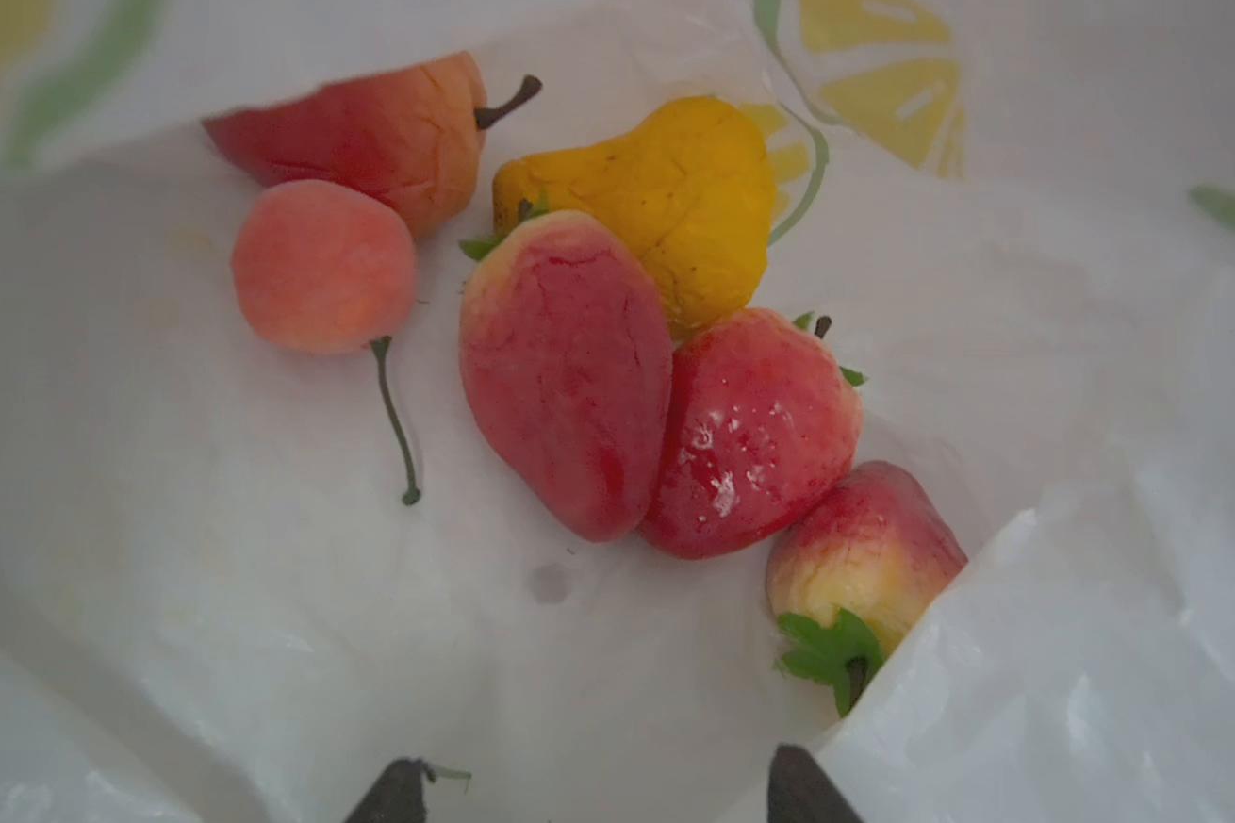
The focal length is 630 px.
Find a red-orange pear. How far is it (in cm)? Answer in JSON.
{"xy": [381, 131], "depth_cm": 17.1}
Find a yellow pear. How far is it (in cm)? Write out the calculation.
Location: (673, 197)
Opposite edges: (612, 137), (687, 338)
Size in the image = sqrt((687 - 612)^2 + (338 - 137)^2) = 215 px
Real size: about 6.1 cm
Distance from the camera = focal length * real size / size in the image = 630 * 6.1 / 215 = 17.9 cm
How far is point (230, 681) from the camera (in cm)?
12.8
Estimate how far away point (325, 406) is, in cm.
16.3
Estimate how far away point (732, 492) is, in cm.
16.7
